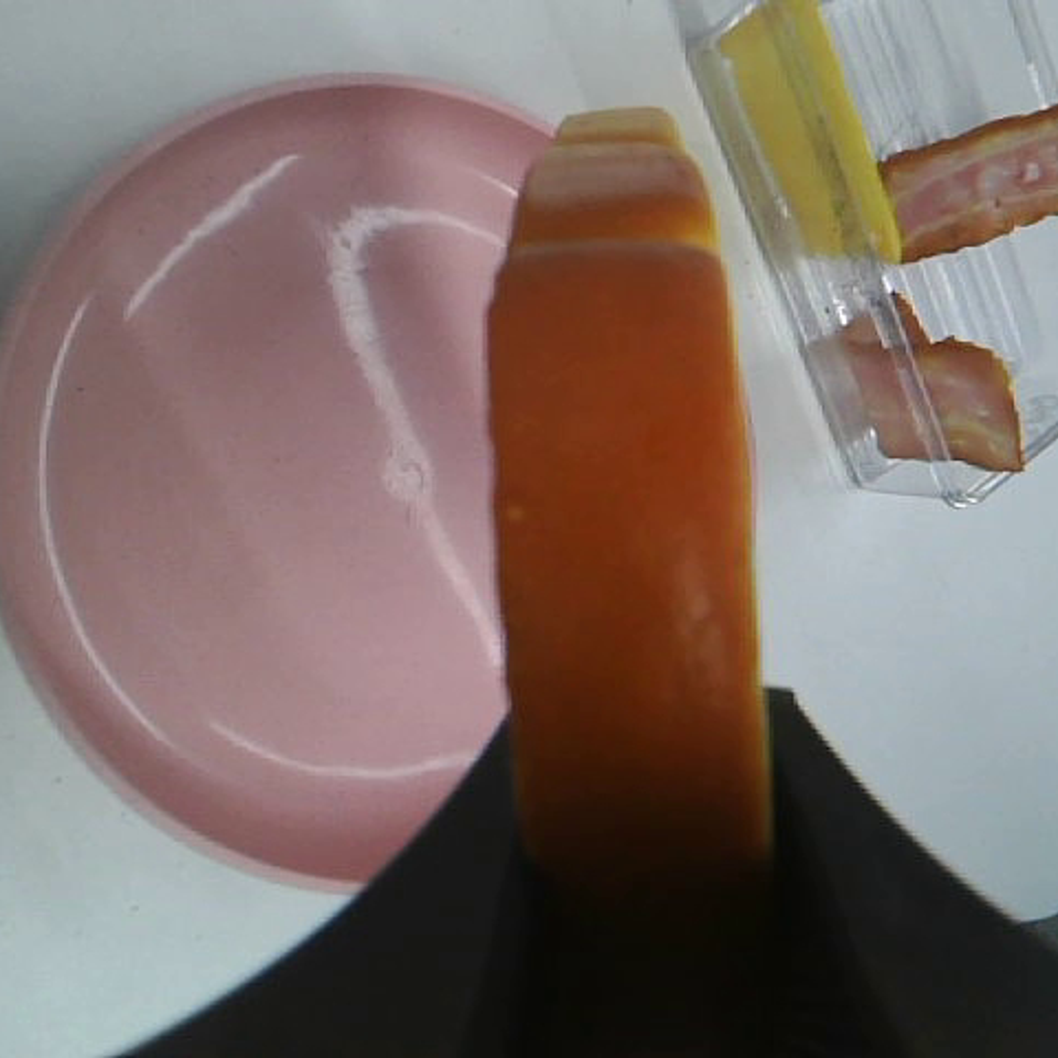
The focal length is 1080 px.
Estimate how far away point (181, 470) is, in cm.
26.9
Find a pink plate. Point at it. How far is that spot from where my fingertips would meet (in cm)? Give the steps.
Where the fingertips would meet: at (645, 767), depth: about 12.1 cm
Pink plate: at (236, 523), depth: about 27.6 cm
Forward = object depth - fingertip depth = 27.6 - 12.1 = 15.5 cm
Right of the fingertips: about -10.3 cm
Down from the fingertips: about -2.1 cm
Total distance = sqrt(forward^2 + right^2 + down^2) = sqrt(15.5^2 + (-10.3)^2 + (-2.1)^2) = 18.7 cm
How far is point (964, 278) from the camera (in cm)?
46.1
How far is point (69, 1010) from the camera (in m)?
0.252
